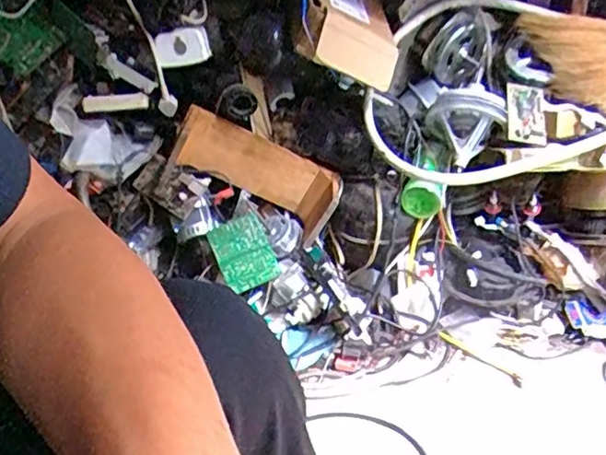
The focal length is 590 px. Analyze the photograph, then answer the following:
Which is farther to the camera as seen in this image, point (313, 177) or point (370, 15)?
point (313, 177)

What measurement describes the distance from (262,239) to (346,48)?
1.146 feet

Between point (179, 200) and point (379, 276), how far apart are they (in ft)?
1.26

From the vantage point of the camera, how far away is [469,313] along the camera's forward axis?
1027 mm

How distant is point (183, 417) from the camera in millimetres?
215

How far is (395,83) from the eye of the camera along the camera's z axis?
1.13 meters

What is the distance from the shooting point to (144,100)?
3.224ft

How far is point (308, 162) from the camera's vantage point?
105.6cm

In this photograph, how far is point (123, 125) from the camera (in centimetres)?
104.8

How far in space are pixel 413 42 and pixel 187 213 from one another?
0.49m

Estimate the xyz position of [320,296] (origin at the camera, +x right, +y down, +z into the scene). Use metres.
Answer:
(0.032, 0.121, 1.035)

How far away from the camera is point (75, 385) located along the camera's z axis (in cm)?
23.6

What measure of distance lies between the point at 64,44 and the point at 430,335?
78.9cm

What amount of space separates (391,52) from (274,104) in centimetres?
26.2

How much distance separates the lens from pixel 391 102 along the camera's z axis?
1.07 m

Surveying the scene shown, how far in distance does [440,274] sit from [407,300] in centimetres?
8.1

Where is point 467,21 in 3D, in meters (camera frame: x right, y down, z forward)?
(0.276, -0.346, 0.987)

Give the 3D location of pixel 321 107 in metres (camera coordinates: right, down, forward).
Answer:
(0.034, -0.214, 1.044)

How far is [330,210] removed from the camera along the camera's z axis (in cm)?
102.8

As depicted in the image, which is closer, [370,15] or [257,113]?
[370,15]
